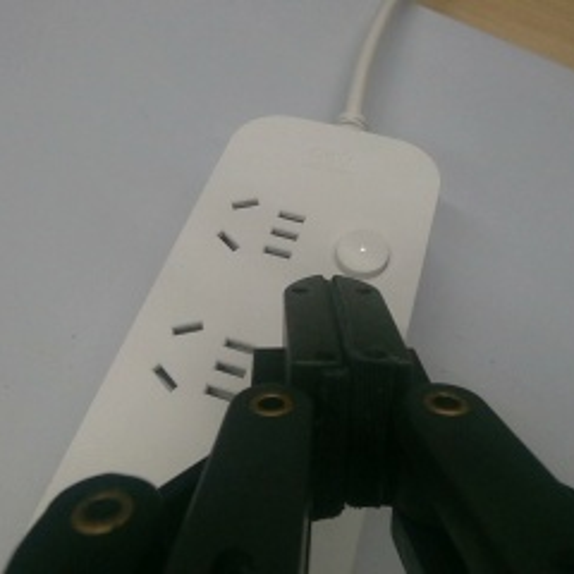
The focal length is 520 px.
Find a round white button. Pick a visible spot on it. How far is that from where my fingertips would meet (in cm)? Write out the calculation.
Where the fingertips would meet: pixel (313, 317), depth ≈ 11.2 cm
Round white button: pixel (362, 252), depth ≈ 14.1 cm
Forward = object depth - fingertip depth = 14.1 - 11.2 = 2.9 cm
Right of the fingertips ≈ 1.6 cm
Down from the fingertips ≈ -1.6 cm
Distance = √(forward² + right² + down²) = √(2.9² + 1.6² + (-1.6)²) = 3.7 cm
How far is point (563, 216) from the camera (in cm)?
18.7
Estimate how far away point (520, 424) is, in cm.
15.0
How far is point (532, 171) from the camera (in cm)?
19.8
